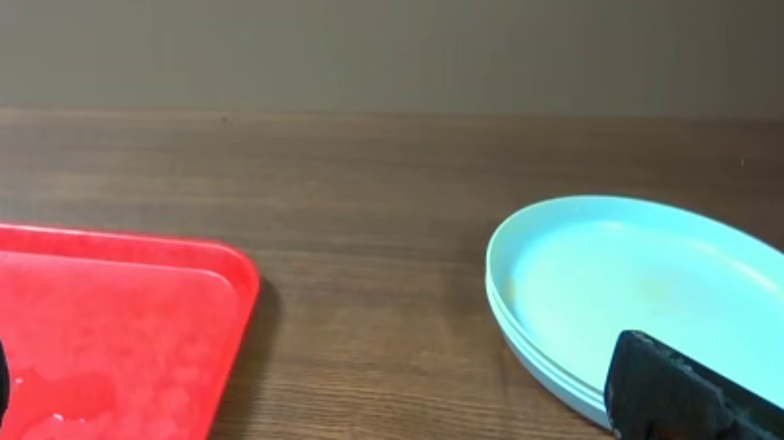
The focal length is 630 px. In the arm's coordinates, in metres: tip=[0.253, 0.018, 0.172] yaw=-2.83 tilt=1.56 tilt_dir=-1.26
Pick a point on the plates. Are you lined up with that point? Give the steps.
Plates: at (680, 296)
Spot straight below the gripper: below the picture
Gap right in the picture ≈ 0.211 m
Gap up in the picture ≈ 0.214 m
Picture right, in the arm's axes = (cos(yaw), sin(yaw)) = (cos(-2.83), sin(-2.83)) = (-0.952, -0.307)
Picture up, in the arm's axes = (-sin(yaw), cos(yaw)) = (0.307, -0.952)
Move = gap right · picture right + gap up · picture up = 0.211 · (-0.952, -0.307) + 0.214 · (0.307, -0.952) = (-0.135, -0.269) m
Goal = tip + move = (0.253, 0.018) + (-0.135, -0.269) = (0.118, -0.251) m
Distance to move = √((-0.135)² + (-0.269)²) = 0.301 m
Lined up (within 0.02 m)? 0.301 ≥ 0.02, so no
